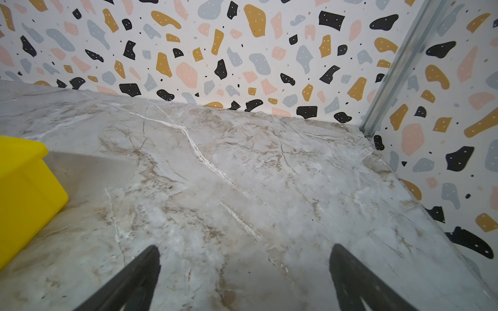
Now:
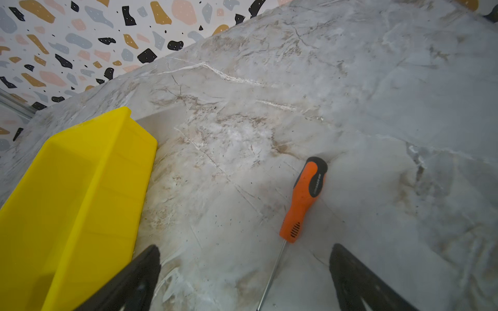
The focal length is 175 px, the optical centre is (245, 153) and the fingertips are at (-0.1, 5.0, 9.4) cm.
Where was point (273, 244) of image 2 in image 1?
out of view
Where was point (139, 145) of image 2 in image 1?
[29, 202]
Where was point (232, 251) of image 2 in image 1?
out of view
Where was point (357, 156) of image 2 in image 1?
out of view
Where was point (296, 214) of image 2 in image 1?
out of view
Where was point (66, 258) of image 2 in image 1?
out of view
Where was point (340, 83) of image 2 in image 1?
[313, 228]
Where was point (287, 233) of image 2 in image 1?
out of view
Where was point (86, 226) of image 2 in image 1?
out of view
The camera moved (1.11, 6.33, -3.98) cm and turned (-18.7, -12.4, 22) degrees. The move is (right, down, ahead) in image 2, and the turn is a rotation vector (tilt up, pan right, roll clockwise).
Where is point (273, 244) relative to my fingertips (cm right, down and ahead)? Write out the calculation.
Same point in image 1: out of view, so can't triangulate
Depth by eye ≈ 17.6 cm
Right of the camera ≈ 2.9 cm
Down from the camera ≈ 8.6 cm
From the fingertips = (right, down, depth) − fingertips = (2.9, 8.6, 17.6) − (-0.1, 5.0, 9.4) = (3.0, 3.6, 8.2) cm
If I closed now, would that point be between the fingertips? no
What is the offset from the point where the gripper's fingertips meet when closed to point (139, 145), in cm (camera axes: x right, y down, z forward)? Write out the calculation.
Same point in image 1: (29, 202)
Lens distortion: small
With the camera's turn undone = (29, 202) rotated by (18.7, 12.4, -22) degrees = (132, 193)
Disparity in y = 193 − 145 = 48 px
Pixels from centre = 193 − 153 = 40 px
Depth = (focal length × move down − pixels from centre × move ahead) / disparity = (175 × 6.33 − 40 × (-3.98)) / 48 = (1107.75 − (-159.2)) / 48 = 1266.95 / 48 = 26.4 cm
Right of the camera = (x − centre x) × depth / focal length = (139 − 245) × 26.4 / 175 = -16.0 cm
Down from the camera = (y − centre y) × depth / focal length = (145 − 153) × 26.4 / 175 = -1.2 cm
From the fingertips = (right, down, depth) − fingertips = (-16.0, -1.2, 26.4) − (-0.1, 5.0, 9.4) = (-15.9, -6.2, 17.0) cm
If I closed now, would that point be between the fingertips? no
